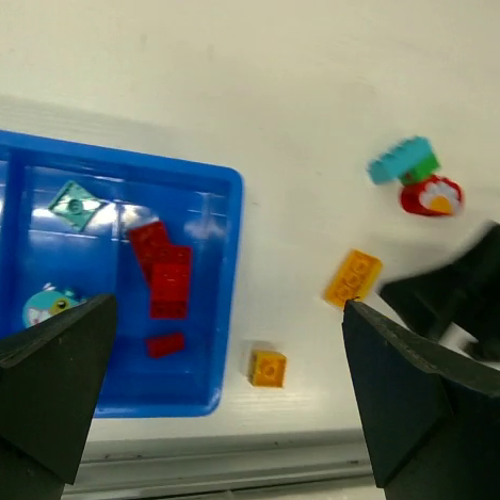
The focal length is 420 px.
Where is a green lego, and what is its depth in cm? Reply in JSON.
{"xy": [420, 173], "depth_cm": 44.8}
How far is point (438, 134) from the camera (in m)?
0.49
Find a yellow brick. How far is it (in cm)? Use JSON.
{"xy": [354, 279], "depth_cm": 44.1}
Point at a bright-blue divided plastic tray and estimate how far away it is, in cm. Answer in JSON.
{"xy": [15, 173], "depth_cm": 32.3}
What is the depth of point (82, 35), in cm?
36.8
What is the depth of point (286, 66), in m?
0.43
